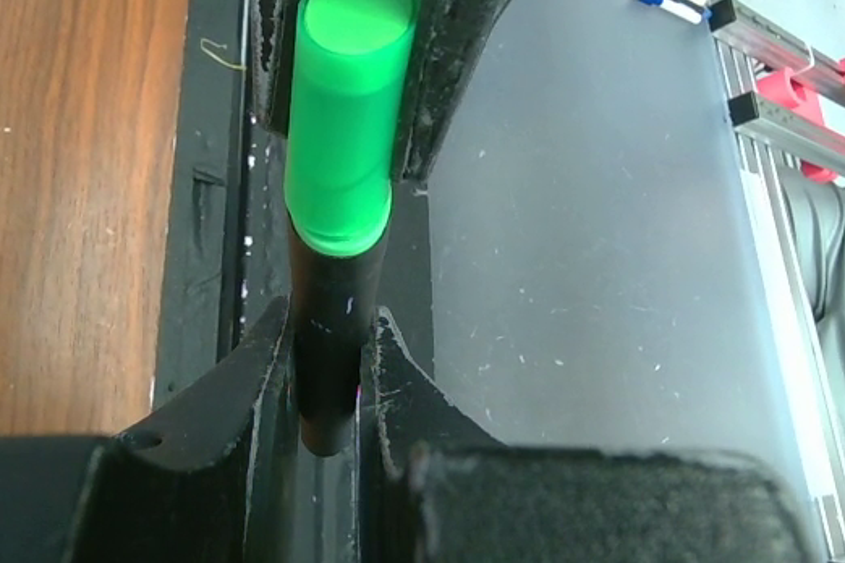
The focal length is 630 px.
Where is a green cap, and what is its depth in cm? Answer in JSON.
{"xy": [358, 16], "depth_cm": 7.5}
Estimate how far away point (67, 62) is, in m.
0.28
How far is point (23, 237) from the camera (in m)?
0.25
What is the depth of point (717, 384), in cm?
49.0
